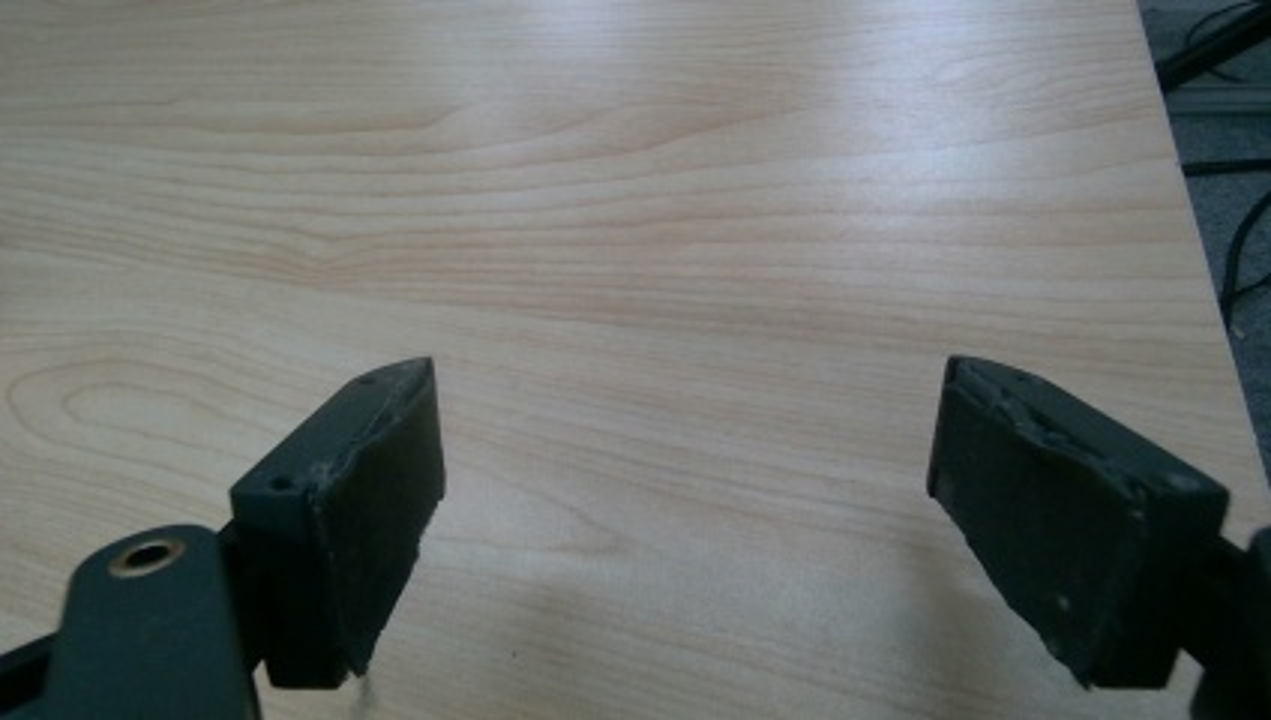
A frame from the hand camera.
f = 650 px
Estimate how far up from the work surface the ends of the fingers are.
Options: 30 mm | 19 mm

19 mm

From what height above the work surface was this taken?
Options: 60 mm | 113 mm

113 mm

